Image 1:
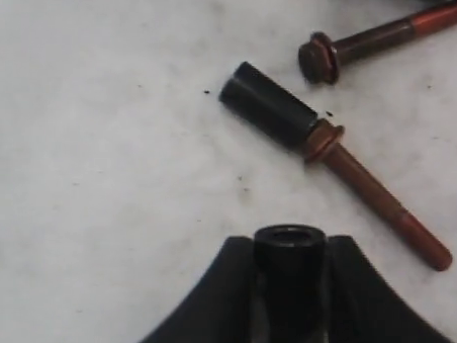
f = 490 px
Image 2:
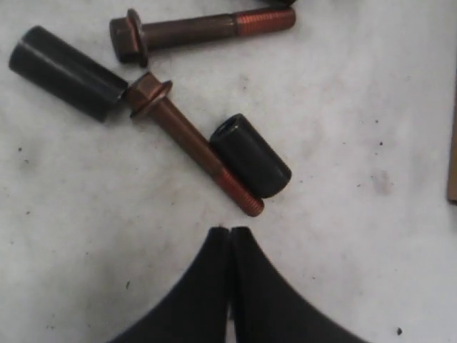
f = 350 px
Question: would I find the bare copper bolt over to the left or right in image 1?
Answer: right

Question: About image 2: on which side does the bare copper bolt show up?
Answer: left

